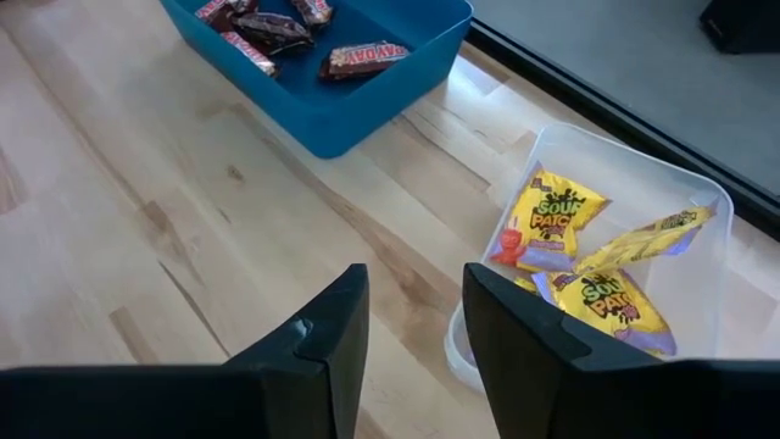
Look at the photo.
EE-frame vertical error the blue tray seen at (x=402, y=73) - 5.1 cm up
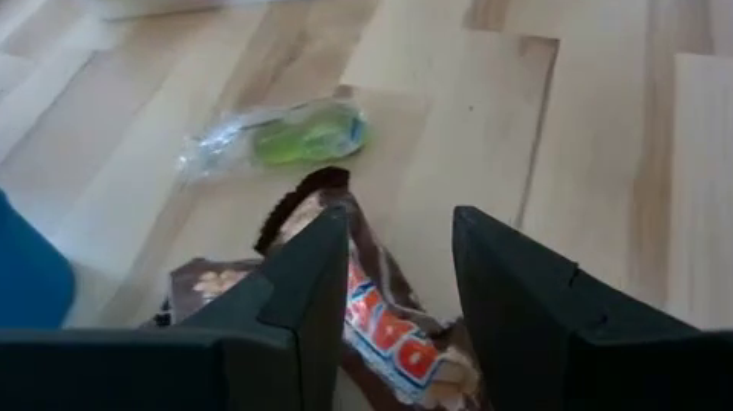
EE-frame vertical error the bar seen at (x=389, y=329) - 3.3 cm down
